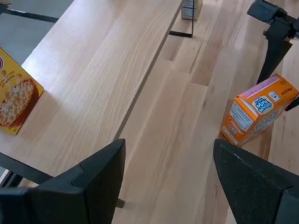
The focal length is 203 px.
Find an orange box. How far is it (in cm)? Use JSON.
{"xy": [259, 115], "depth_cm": 24.9}
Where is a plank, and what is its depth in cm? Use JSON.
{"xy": [109, 81], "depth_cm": 27.1}
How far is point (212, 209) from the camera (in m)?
0.316
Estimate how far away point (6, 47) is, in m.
1.924
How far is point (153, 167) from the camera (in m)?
0.359
